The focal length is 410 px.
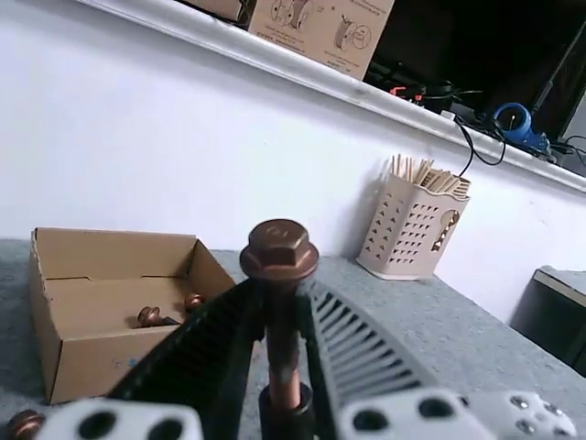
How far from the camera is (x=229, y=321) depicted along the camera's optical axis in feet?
0.350

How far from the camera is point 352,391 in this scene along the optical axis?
0.079m

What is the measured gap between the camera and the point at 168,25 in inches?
15.40

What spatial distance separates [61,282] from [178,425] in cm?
35.5

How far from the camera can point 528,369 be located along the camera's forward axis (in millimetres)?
521

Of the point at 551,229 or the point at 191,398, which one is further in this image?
the point at 551,229

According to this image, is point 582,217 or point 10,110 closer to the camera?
point 10,110

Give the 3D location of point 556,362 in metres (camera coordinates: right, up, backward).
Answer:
(0.364, -0.198, -0.572)

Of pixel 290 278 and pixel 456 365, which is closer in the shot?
pixel 290 278

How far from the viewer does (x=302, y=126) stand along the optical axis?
0.554 m

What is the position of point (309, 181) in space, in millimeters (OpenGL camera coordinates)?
(24, 55, -599)

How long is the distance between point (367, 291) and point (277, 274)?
49.8 centimetres

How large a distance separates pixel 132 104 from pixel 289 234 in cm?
37.8

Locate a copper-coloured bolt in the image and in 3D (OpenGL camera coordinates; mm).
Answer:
(279, 252), at (-4, -9, -108)

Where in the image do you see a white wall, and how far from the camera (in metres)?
[138,138], 0.445 metres

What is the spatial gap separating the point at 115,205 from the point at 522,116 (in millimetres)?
867

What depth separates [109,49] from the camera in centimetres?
39.7

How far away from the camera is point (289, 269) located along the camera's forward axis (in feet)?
0.363

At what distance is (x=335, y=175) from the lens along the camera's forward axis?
2.042ft
